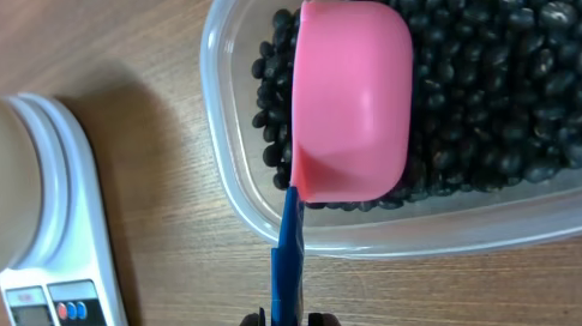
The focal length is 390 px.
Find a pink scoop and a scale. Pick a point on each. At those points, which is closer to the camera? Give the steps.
Pink scoop: pixel (353, 64), depth ≈ 12.2 cm
Scale: pixel (60, 291), depth ≈ 31.2 cm
Compare the depths: 12.2 < 31.2
Closer: pink scoop
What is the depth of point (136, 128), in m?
0.286
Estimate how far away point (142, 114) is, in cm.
28.2
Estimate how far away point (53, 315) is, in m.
0.326
